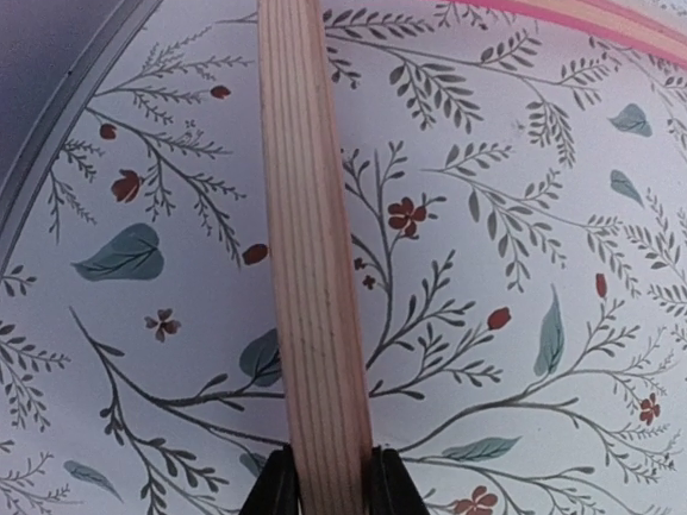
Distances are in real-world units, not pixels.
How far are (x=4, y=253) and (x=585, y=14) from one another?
0.867 ft

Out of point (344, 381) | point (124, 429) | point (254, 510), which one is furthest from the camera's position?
point (124, 429)

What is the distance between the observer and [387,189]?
0.444ft

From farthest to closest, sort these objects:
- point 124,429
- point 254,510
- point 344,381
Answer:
point 124,429
point 344,381
point 254,510

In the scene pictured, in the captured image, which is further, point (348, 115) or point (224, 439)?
point (348, 115)

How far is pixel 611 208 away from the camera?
0.146 meters

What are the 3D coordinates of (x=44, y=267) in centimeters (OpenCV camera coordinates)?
(-10.7, 0.3, 11.8)

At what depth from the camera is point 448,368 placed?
128 mm

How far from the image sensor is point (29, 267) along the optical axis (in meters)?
0.117

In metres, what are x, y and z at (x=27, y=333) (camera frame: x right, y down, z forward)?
(-0.113, 0.027, 0.114)

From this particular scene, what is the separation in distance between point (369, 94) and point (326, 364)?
3.88 inches

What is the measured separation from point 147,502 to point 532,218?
172mm

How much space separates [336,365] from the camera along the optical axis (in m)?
0.092

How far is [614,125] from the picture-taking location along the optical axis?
0.154 meters

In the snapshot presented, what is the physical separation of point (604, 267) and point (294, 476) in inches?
5.42

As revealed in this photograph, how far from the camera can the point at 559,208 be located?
0.142 metres

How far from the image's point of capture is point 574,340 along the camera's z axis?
135 mm

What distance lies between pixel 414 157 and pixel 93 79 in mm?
132

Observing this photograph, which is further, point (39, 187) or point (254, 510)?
point (39, 187)

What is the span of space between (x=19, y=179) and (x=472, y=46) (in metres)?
0.195

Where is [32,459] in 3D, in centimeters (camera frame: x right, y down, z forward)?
(-11.4, 7.5, 10.6)

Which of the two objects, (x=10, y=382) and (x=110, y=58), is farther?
(x=110, y=58)

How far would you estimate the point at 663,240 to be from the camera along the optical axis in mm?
148
